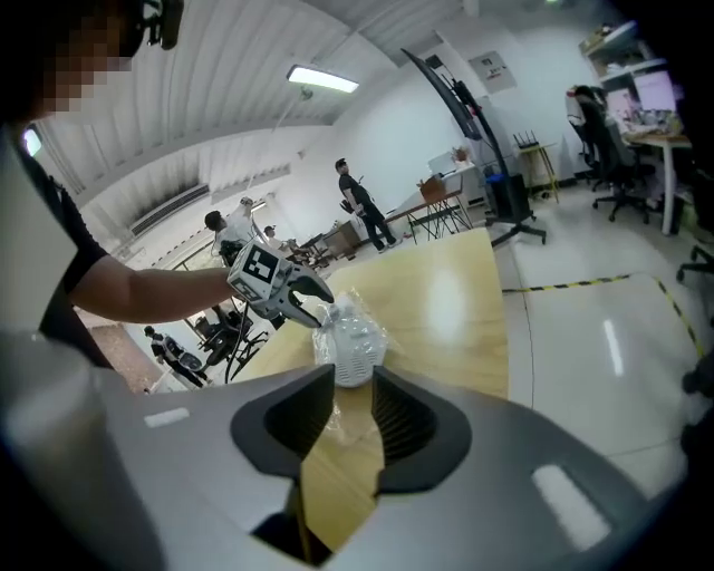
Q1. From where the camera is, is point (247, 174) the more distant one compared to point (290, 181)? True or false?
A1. false

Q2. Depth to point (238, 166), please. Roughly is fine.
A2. approximately 2.7 meters

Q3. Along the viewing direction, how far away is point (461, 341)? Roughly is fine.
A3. approximately 0.2 meters

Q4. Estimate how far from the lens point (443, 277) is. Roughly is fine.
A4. approximately 0.3 meters

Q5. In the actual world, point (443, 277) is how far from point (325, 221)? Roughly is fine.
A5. approximately 5.0 meters

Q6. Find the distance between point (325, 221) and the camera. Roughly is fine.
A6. approximately 4.9 meters

